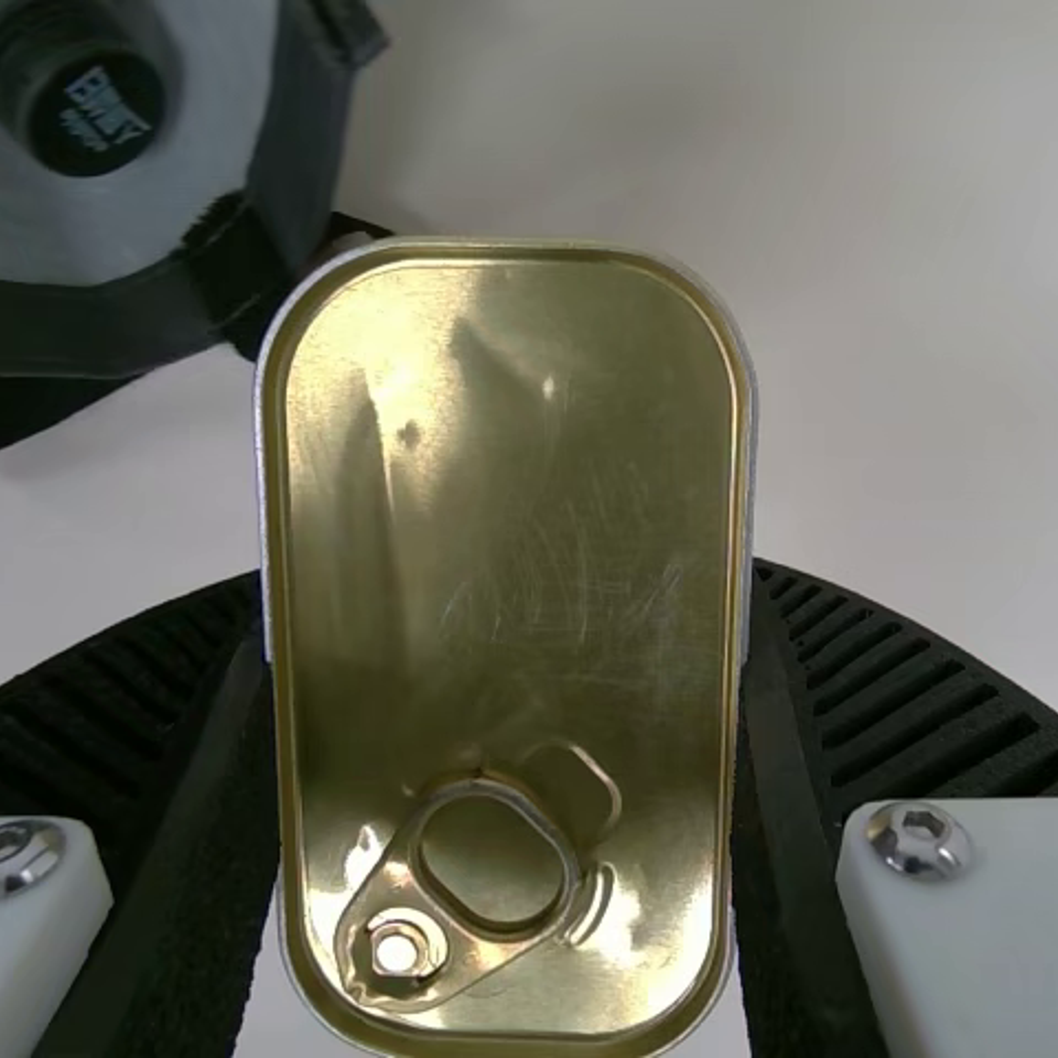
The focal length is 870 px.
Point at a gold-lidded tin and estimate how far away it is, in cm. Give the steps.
Pixel: (505, 428)
Edges: (272, 649), (741, 649)
Span in the image = 741 - 272 = 469 px
Actual span ≈ 5.1 cm
Depth = focal length · actual span / span in the image = 870 · 5.1 / 469 = 9.5 cm
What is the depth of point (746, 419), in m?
0.09
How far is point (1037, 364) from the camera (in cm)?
25.7
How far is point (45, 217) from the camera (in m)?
0.19
